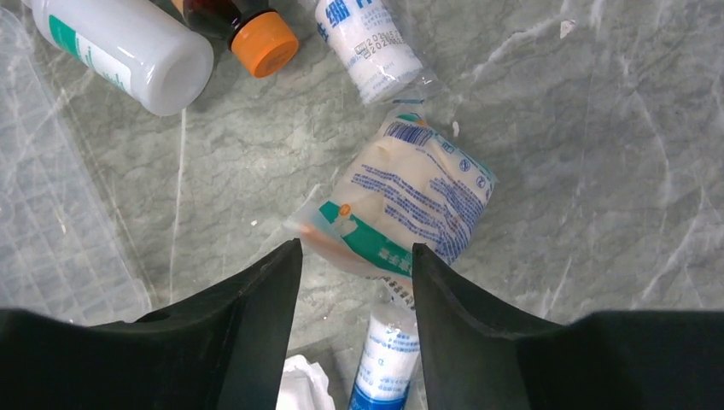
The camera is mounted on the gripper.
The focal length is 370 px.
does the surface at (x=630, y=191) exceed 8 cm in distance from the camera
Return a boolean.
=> true
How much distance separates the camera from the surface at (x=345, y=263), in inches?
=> 6.1 in
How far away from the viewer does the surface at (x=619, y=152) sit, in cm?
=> 19.8 cm
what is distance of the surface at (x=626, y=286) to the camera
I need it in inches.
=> 8.3 in
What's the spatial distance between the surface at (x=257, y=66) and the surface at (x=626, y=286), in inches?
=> 9.2 in
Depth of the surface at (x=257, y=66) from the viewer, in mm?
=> 173 mm
